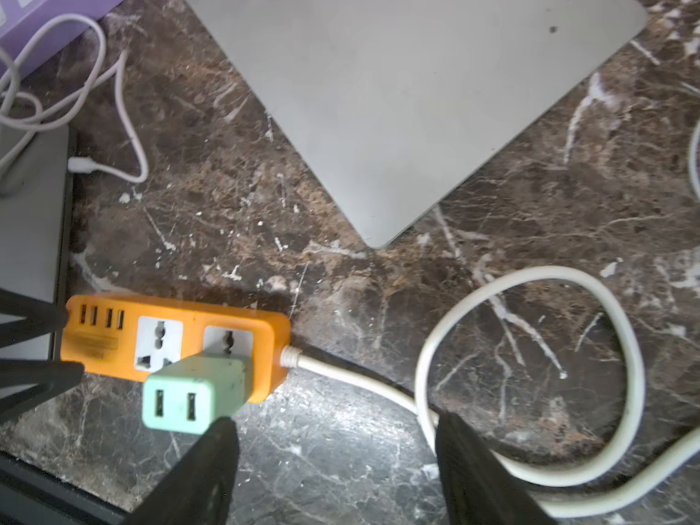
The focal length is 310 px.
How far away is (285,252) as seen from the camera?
8.89 inches

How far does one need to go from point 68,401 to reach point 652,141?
45.8 cm

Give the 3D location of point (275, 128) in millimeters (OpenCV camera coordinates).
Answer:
(-57, -95, 230)

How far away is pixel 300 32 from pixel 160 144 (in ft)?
0.447

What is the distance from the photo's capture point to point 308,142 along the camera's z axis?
21.3 centimetres

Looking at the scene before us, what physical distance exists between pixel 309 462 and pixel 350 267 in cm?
13.2

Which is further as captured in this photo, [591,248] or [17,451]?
[17,451]

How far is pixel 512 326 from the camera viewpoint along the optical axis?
206mm

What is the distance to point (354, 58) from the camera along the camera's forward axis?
0.210 metres

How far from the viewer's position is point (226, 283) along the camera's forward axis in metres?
0.230

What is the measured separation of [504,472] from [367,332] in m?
0.147

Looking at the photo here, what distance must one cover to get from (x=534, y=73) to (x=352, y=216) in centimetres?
14.0

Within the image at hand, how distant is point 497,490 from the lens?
0.067m

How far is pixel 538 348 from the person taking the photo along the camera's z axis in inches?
8.03

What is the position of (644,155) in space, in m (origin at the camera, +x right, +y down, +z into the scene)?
(0.184, -0.062, 0.200)

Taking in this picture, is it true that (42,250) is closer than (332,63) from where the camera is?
No

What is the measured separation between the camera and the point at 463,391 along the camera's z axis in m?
0.209

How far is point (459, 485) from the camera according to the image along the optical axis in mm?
82

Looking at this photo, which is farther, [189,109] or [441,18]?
[189,109]

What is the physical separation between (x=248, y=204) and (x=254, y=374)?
4.50 inches

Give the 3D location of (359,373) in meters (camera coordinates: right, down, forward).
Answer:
(0.006, 0.072, 0.217)
